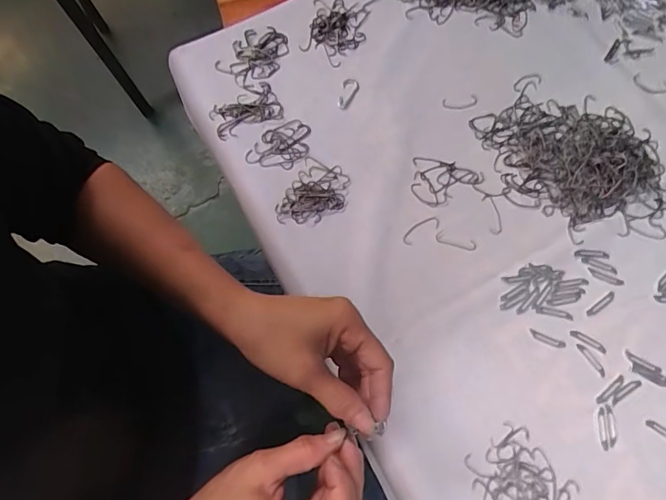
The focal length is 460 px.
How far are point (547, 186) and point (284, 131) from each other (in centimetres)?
27.0

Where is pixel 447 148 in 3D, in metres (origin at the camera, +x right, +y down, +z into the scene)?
(0.115, -0.102, 0.468)

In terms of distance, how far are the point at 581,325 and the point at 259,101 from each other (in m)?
0.38

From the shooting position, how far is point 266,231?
0.46 meters

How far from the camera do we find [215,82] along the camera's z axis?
0.50 metres

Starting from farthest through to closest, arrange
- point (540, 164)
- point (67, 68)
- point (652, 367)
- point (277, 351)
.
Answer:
point (67, 68)
point (540, 164)
point (652, 367)
point (277, 351)

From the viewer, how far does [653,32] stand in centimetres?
50.8

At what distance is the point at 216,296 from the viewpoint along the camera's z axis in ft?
0.98

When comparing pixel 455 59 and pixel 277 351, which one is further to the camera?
pixel 455 59

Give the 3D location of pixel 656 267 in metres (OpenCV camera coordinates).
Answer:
(0.305, 0.016, 0.436)

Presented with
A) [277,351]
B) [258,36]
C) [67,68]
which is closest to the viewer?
[277,351]

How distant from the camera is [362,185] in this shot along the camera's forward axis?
463mm

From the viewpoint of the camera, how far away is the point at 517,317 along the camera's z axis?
0.43 m

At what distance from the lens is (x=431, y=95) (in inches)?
19.46

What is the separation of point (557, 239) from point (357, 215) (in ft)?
0.64

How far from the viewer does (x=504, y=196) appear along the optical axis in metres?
0.46

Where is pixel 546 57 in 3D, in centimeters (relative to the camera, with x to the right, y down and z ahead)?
(23.1, -20.8, 50.0)

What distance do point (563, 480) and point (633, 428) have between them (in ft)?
0.25

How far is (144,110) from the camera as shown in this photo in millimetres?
1333

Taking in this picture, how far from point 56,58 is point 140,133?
1.239ft

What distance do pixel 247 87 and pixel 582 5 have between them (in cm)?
38.4

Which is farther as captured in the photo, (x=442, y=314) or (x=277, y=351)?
(x=442, y=314)

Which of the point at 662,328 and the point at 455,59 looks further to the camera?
the point at 455,59
